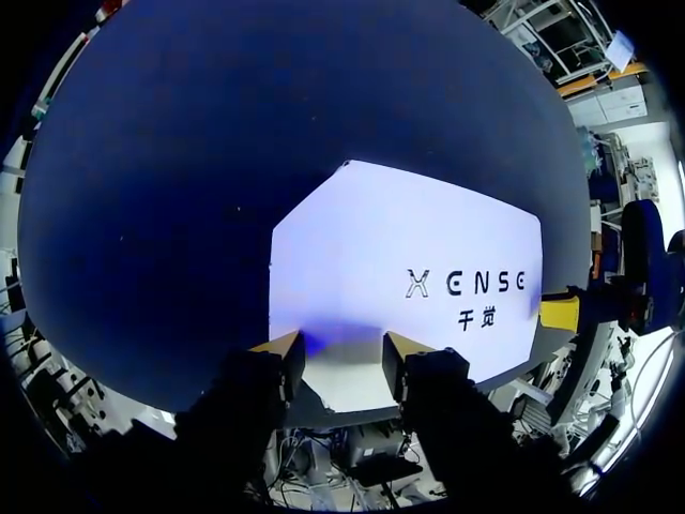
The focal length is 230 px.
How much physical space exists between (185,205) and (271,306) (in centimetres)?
9.2

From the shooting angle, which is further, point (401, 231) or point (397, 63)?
point (397, 63)

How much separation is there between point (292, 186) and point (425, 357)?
0.126 meters

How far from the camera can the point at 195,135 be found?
0.122m

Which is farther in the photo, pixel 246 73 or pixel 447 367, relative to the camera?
pixel 246 73

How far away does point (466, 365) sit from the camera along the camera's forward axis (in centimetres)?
7.2

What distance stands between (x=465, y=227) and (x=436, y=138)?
0.295ft

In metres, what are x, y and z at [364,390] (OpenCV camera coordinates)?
(0.012, 0.086, 0.121)

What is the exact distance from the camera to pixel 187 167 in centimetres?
12.3

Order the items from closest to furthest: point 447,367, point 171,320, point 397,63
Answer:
point 447,367 < point 171,320 < point 397,63

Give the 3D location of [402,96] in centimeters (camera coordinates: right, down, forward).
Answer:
(5.1, -13.6, 16.0)

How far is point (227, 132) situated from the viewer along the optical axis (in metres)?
0.129

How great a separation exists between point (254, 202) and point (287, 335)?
86 mm

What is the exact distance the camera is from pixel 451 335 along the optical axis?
133mm

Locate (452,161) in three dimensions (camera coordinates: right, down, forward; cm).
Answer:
(9.6, -8.1, 17.4)

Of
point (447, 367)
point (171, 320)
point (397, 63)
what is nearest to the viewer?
point (447, 367)

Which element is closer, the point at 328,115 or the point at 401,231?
the point at 401,231

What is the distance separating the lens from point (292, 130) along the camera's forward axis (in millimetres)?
141

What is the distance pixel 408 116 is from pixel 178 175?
187 mm

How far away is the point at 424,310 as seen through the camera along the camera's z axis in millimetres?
128

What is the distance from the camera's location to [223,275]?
134 mm

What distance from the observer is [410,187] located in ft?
0.419
